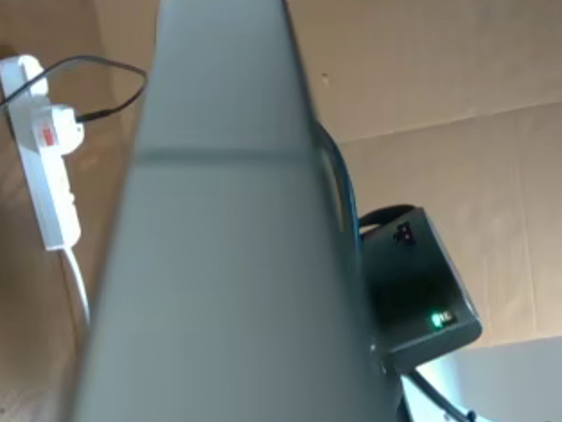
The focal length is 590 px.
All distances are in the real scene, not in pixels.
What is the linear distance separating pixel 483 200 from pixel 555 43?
0.277m

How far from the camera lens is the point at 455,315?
25.8 cm

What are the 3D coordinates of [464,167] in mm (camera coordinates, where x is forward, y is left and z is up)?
(1035, -312, 75)

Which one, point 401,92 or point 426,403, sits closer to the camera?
point 426,403

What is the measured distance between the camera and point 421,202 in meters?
1.050

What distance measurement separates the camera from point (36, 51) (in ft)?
2.238

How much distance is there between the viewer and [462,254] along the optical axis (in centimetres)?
107.3

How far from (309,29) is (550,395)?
374.0 cm

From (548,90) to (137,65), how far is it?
69.4cm

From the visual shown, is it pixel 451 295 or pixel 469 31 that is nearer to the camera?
pixel 451 295

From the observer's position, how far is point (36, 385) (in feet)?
1.772

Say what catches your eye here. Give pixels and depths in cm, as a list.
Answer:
- socket (56, 178): 60.6 cm

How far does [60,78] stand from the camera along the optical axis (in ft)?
2.435

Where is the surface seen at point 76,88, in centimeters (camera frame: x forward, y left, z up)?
(80.3, 29.2, 17.4)

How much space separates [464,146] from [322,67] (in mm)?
277

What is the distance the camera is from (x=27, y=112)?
56.6cm

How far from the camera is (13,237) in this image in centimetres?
53.8

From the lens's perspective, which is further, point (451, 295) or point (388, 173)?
point (388, 173)
